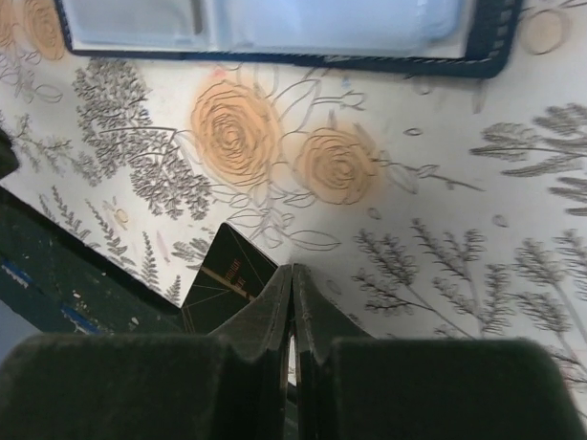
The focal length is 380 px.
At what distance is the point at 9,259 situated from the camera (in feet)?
0.96

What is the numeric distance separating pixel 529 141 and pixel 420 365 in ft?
0.29

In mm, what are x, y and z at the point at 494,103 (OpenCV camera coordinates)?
(52, -30, 96)

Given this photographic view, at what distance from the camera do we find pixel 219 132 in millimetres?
143

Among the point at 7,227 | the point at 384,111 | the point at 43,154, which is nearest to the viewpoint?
the point at 384,111

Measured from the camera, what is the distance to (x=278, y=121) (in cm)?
12.9

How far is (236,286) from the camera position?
0.17 metres

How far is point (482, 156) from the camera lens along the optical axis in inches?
4.05

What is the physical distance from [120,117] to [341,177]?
0.345 ft

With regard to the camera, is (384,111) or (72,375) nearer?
(72,375)

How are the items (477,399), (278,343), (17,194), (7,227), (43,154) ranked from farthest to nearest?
(7,227) > (17,194) > (43,154) > (278,343) > (477,399)

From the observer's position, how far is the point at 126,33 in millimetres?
130

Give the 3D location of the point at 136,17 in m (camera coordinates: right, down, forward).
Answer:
(-0.053, -0.068, 0.125)

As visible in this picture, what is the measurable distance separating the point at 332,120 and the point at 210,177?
0.06m

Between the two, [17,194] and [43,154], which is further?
[17,194]

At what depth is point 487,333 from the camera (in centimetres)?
12.3

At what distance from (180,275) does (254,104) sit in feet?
0.33

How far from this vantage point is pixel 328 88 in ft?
0.38

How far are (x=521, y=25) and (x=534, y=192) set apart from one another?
1.66 inches

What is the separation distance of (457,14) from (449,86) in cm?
2.0

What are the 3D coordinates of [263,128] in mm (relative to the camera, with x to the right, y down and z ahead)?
(-11, -32, 133)

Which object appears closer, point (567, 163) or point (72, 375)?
point (72, 375)

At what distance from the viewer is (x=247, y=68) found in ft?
0.42
